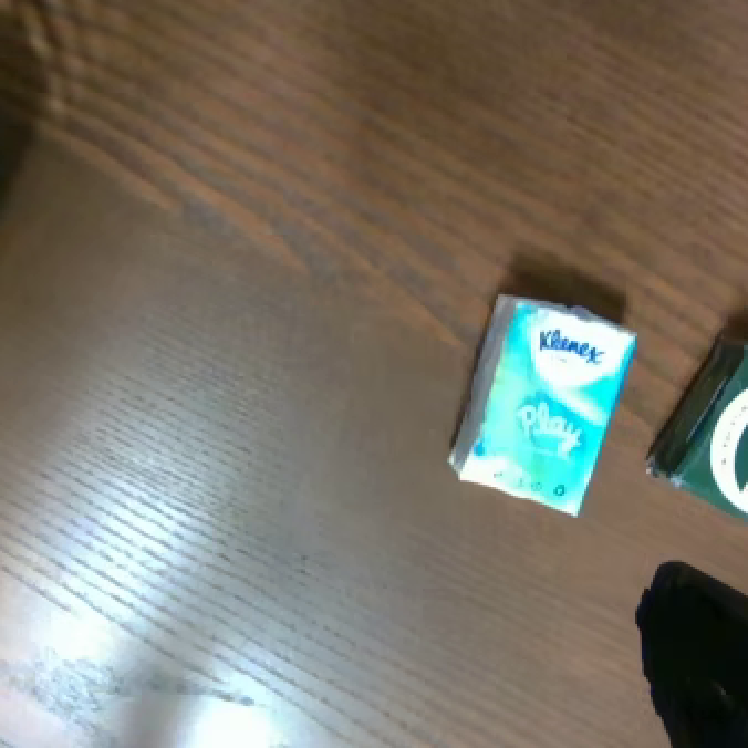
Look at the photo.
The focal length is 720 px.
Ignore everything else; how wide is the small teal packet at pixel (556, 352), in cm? Around 5.2 centimeters, I'd say.
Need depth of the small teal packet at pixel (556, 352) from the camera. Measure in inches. I'd estimate 10.8 inches.
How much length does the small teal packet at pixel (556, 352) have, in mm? It comes to about 75 millimeters.
